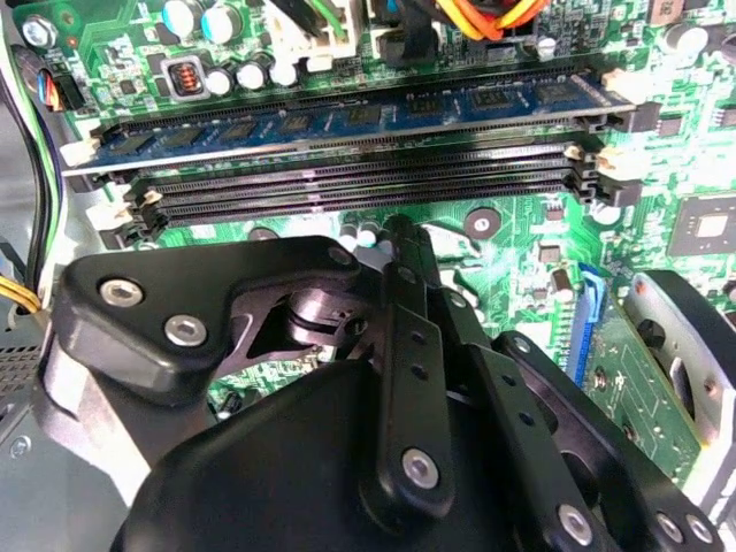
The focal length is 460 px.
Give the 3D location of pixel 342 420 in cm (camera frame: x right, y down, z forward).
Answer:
(-0.4, 2.4, 7.5)

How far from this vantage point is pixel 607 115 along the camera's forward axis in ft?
0.380

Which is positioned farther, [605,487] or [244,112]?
[244,112]

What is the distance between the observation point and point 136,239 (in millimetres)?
145

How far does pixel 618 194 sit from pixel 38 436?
0.579 feet

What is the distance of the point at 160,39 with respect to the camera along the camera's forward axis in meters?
0.123

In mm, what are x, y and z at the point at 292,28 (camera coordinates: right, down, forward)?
(-16, -52, 96)

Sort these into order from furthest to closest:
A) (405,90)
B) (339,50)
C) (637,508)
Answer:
(405,90), (339,50), (637,508)

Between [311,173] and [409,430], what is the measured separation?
0.091 metres

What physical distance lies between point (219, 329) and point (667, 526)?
0.272 feet

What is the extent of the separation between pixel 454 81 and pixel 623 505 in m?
0.104

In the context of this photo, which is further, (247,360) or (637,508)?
(247,360)

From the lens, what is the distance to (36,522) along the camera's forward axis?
12.8cm

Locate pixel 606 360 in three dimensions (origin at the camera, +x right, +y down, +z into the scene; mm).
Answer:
(79, 29, 149)

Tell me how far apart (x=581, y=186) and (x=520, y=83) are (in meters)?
0.033

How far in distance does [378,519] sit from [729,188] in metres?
0.145

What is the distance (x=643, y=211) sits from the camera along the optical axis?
144mm

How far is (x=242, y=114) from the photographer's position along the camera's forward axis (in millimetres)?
126

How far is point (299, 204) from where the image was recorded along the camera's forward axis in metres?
0.147

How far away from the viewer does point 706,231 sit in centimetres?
14.5

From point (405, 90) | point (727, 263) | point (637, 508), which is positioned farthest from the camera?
point (727, 263)

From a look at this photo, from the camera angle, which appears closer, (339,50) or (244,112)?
(339,50)

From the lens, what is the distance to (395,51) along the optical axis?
0.330ft
